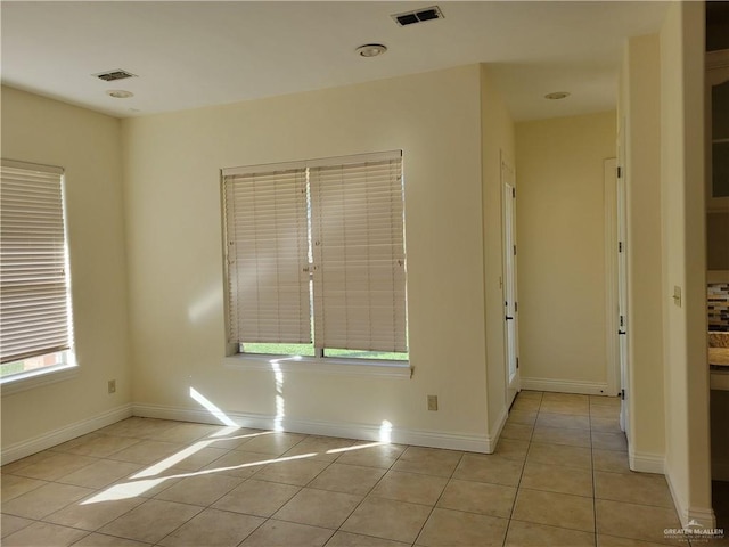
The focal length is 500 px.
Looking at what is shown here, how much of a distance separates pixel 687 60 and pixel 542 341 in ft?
10.6

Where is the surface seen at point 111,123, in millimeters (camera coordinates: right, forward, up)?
(-2276, 4520, 1345)

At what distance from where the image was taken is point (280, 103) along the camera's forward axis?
404 centimetres

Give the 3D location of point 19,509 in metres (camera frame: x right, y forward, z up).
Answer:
(-2.03, 2.96, -1.39)

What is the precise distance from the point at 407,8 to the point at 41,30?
1979 millimetres

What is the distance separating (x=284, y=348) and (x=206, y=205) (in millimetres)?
1391

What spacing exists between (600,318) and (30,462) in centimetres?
498

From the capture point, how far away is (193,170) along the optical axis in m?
4.36

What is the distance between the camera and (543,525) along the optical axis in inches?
102

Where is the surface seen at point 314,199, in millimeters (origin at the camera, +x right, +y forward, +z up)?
(-391, 3969, 579)

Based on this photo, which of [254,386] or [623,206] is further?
[254,386]

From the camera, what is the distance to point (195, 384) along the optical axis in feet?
14.5

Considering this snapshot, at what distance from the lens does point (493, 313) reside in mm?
3820

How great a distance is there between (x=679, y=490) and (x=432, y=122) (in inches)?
106

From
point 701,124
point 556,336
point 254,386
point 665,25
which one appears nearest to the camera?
point 701,124

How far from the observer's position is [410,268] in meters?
3.70

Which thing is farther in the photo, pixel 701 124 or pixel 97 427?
pixel 97 427

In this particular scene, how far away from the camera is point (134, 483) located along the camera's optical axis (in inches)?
128

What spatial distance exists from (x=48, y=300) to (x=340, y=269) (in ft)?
7.56

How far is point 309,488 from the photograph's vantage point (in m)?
3.10

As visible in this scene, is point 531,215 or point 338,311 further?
point 531,215

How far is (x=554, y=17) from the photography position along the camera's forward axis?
2756 millimetres

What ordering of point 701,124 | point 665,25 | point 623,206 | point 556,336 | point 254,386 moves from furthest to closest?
point 556,336 → point 254,386 → point 623,206 → point 665,25 → point 701,124
